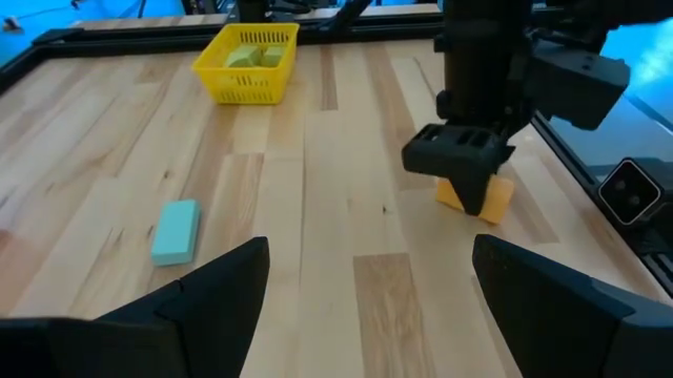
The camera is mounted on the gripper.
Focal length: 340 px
Looking at this image, is the orange block at (501, 187) placed to the right or the left of the yellow bin at (239, 85)? Answer: right
Straight-line from the fingertips, is the green block at (174, 243) further than 14 cm away? (yes/no) Answer: yes
In the displayed image, does the orange block at (501, 187) lie down or up relative to the yellow bin at (239, 85)? Answer: down
Relative to the camera, is the yellow bin at (239, 85) closer or farther than the green block at (174, 243)? Answer: farther
camera-relative depth of the yellow bin at (239, 85) versus the orange block at (501, 187): farther or closer? Answer: farther
